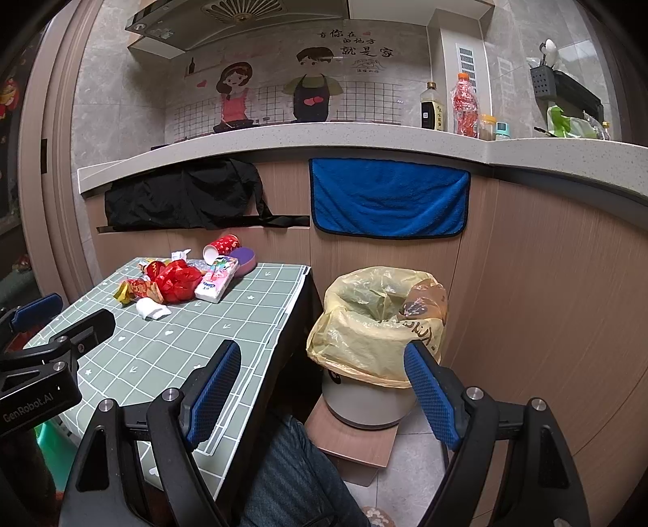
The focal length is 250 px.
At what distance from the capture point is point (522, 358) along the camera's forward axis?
30.9cm

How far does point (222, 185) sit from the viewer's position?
538mm

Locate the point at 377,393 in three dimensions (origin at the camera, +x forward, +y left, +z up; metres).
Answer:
(0.417, -0.099, -0.218)

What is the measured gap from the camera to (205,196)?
0.563 m

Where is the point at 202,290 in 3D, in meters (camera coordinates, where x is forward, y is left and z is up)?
(0.449, 0.237, -0.029)

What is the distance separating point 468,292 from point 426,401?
580 millimetres

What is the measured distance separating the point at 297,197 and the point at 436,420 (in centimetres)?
53.5

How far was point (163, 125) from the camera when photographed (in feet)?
3.238

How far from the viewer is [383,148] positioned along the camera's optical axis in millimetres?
462

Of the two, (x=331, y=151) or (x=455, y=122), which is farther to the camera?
(x=455, y=122)

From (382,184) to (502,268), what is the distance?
30.9cm

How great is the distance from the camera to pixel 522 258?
0.341 metres

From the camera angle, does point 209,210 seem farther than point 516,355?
Yes

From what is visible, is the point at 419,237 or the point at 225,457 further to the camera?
the point at 419,237

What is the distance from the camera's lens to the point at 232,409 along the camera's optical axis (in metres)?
0.246

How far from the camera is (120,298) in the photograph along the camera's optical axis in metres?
0.399

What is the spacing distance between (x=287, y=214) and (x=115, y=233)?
68.2 centimetres

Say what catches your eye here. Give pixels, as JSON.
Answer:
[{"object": "yellow bag", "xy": [376, 316]}]
